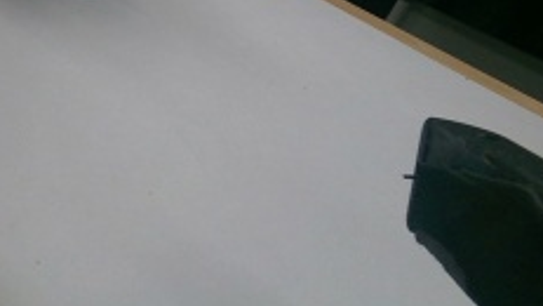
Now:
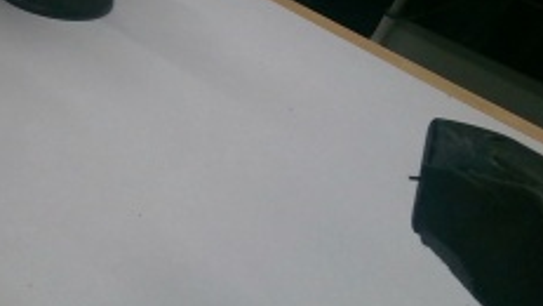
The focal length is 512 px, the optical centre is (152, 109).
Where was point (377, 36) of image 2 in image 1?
[392, 18]
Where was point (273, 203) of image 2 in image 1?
[286, 184]
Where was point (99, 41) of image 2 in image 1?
[110, 18]
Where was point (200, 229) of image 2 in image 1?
[211, 209]
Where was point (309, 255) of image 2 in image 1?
[322, 236]
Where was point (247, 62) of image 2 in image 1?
[261, 41]
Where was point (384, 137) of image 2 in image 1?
[400, 119]
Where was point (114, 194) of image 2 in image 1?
[123, 172]
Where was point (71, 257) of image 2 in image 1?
[80, 235]
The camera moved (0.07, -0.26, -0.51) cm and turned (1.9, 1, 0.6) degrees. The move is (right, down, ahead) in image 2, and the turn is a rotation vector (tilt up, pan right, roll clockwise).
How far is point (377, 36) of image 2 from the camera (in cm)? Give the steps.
Match in image 1: (392, 18)
Lens distortion: small
Corrected for the turn = (392, 18) rotated by (-1.9, -1, -0.6) degrees = (379, 34)
Shift in x = 379 - 377 = 2 px, too small to triangulate
Estimated depth: about 161.1 cm
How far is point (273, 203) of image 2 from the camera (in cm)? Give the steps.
Match in image 1: (286, 184)
Lens distortion: small
Corrected for the turn = (286, 184) rotated by (-1.9, -1, -0.6) degrees = (278, 200)
Shift in x = 278 - 273 = 5 px, too small to triangulate
Estimated depth: about 23.1 cm
